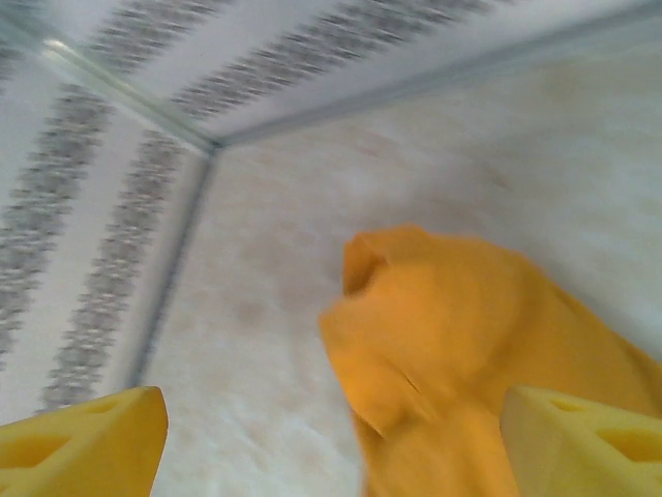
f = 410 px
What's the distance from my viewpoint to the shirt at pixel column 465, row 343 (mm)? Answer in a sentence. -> The depth of the shirt at pixel column 465, row 343 is 248 mm.
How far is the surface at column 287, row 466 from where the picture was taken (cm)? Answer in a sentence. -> The distance between the lens and the surface at column 287, row 466 is 39.6 cm.
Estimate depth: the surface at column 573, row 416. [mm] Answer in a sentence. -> The camera sees the surface at column 573, row 416 at a depth of 74 mm.
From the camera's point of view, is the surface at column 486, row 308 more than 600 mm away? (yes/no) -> no
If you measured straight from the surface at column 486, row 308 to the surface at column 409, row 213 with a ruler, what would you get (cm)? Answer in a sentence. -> distance from the surface at column 486, row 308 to the surface at column 409, row 213 is roughly 17.4 cm
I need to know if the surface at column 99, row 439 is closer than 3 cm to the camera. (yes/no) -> no
